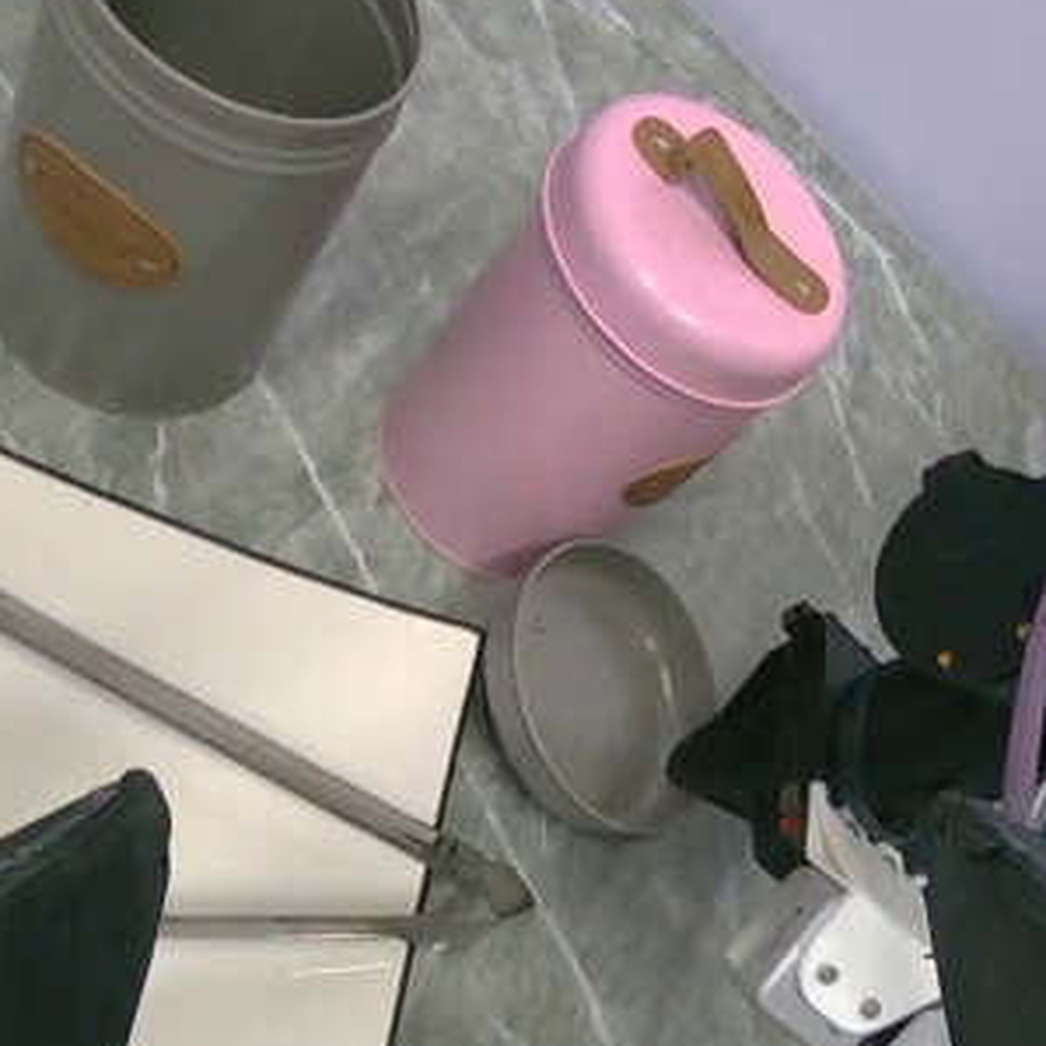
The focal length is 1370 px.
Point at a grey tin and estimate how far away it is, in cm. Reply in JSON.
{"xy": [225, 54], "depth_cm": 45.1}
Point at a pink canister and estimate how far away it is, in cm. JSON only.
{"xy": [666, 292], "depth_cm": 40.8}
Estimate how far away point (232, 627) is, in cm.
45.8
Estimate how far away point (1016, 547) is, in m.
0.334
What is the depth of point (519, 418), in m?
0.466
